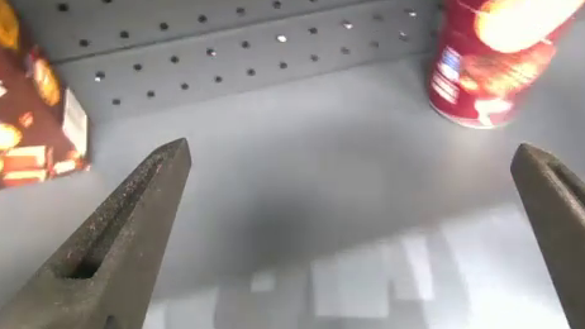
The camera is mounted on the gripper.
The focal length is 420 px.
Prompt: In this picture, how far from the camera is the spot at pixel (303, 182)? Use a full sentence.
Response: The depth of the spot at pixel (303, 182) is 266 mm.

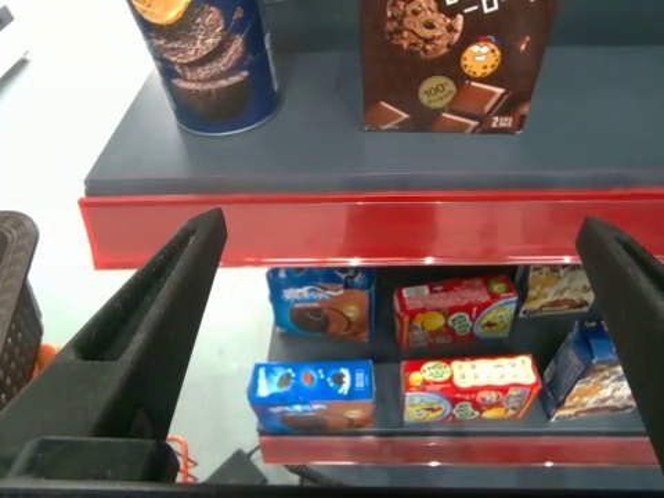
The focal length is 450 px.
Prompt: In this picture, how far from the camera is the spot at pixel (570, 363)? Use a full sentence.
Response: The depth of the spot at pixel (570, 363) is 432 mm.

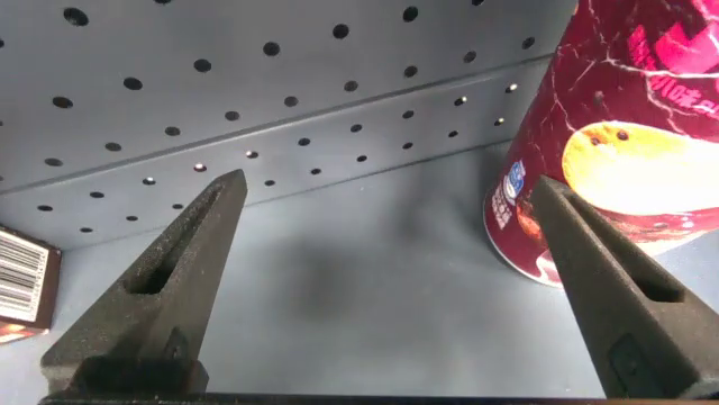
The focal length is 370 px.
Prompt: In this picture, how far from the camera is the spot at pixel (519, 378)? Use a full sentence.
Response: The depth of the spot at pixel (519, 378) is 153 mm.

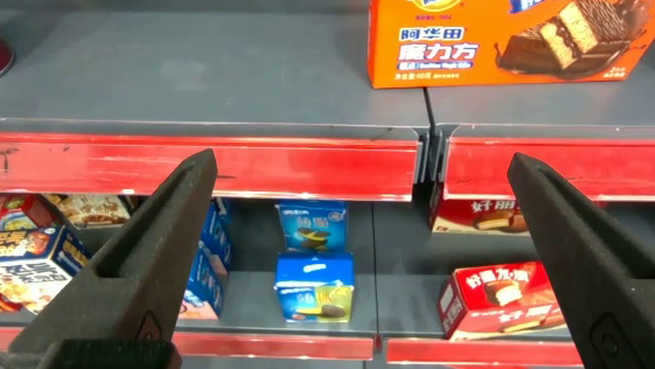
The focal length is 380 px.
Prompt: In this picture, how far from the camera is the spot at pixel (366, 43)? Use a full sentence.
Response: The depth of the spot at pixel (366, 43) is 291 mm.

